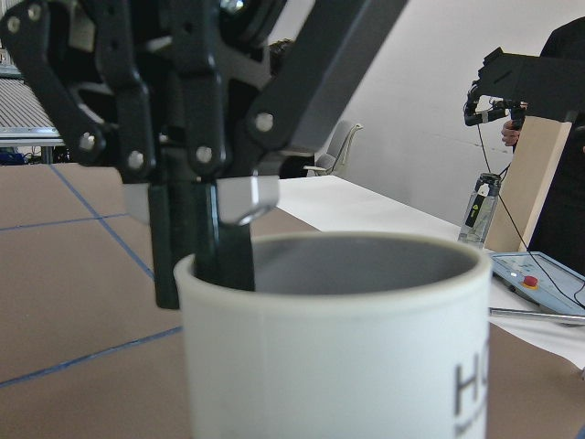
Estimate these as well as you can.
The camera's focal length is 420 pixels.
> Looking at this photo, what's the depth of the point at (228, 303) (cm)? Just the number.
10.8
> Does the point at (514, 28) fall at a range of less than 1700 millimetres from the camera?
No.
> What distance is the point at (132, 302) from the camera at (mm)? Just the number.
597
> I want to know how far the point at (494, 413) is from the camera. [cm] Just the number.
49.2
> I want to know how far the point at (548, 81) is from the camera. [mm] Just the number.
1100
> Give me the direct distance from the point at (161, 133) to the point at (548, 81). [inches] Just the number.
48.6
